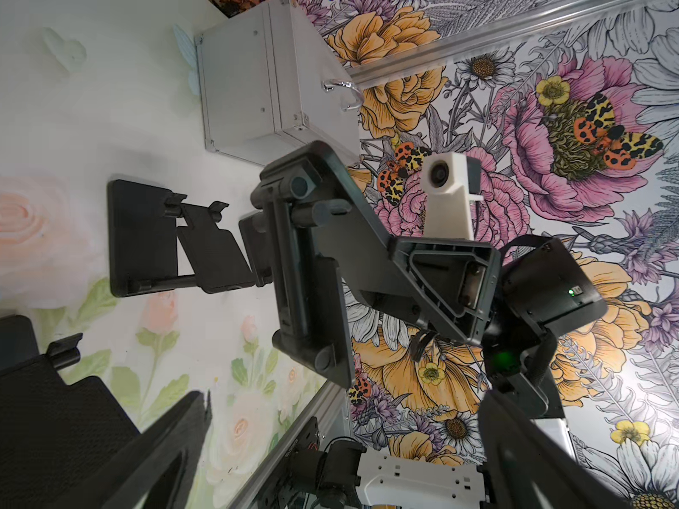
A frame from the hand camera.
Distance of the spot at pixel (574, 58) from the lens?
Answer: 581 mm or so.
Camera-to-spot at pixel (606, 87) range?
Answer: About 568 mm.
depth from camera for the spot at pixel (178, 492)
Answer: That's 80 mm.
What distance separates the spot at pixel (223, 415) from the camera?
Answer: Around 424 mm.
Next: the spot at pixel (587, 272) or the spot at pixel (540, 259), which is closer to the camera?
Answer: The spot at pixel (540, 259), by the look of it.
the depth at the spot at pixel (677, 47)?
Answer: Its depth is about 524 mm.
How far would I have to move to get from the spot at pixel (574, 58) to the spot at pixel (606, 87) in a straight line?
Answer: About 86 mm.
